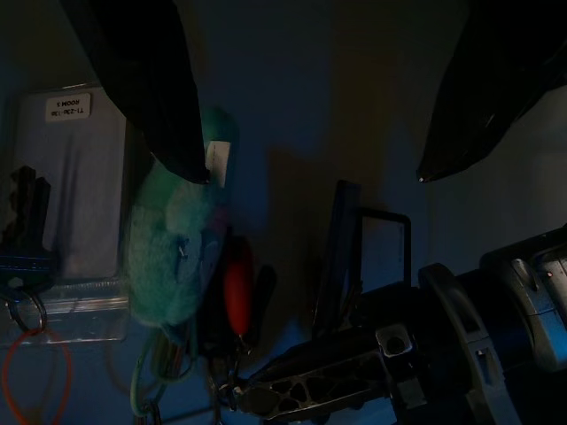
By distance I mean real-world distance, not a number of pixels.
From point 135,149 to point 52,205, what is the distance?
4.2 centimetres

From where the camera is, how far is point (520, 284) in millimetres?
139

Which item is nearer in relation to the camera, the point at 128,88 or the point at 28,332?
the point at 128,88

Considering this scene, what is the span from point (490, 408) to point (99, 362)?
163 mm

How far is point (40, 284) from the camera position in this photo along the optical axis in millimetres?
141

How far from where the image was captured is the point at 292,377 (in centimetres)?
14.8

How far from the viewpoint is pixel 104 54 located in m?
0.062

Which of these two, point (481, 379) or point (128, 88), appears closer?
point (128, 88)

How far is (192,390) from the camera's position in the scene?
177mm

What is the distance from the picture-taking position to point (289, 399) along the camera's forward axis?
0.484 feet

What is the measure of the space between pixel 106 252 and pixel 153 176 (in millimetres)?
38

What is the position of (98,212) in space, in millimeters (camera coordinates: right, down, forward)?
(-78, -2, 148)

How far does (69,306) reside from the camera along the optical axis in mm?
146

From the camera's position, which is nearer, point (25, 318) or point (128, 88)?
point (128, 88)

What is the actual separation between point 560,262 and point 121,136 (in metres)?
0.192

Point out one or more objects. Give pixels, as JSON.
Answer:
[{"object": "clear plastic card holder", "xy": [66, 176]}]

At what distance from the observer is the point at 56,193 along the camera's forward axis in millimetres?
149

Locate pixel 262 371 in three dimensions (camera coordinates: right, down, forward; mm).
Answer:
(-9, 68, 154)
